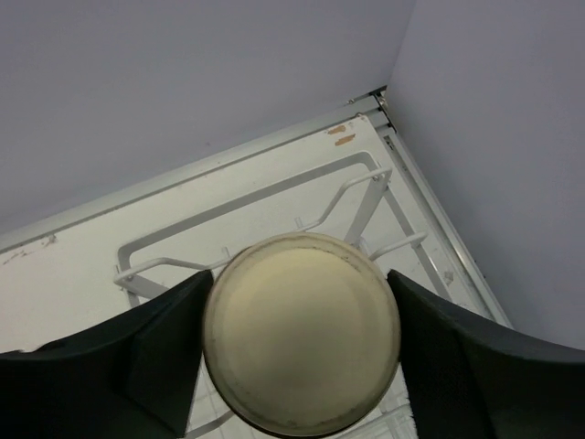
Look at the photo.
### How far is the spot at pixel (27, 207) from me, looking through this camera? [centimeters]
43.7 cm

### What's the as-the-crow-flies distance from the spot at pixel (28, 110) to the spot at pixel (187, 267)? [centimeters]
22.0 cm

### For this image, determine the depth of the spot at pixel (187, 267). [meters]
0.432 m

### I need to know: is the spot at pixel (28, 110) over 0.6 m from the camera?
no

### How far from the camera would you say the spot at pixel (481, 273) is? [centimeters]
45.1 cm

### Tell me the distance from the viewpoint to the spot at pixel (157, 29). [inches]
11.8 in

